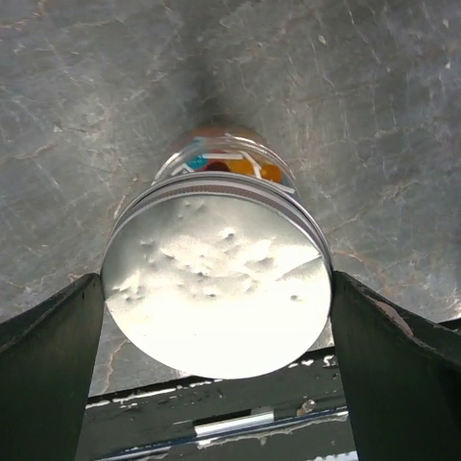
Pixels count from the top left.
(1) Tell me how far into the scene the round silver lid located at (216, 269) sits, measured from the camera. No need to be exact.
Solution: about 14 centimeters
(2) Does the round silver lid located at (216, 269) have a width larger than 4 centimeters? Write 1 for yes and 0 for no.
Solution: 1
